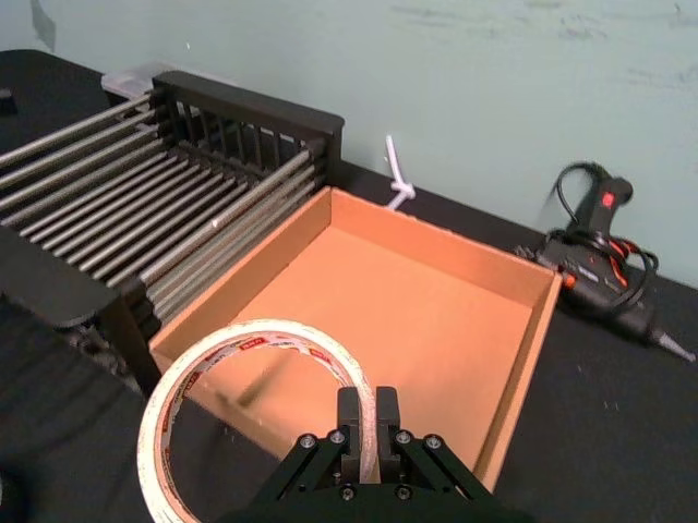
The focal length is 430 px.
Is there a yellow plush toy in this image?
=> No.
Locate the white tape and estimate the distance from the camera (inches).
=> (255,329), 8 inches
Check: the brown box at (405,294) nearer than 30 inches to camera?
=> Yes.
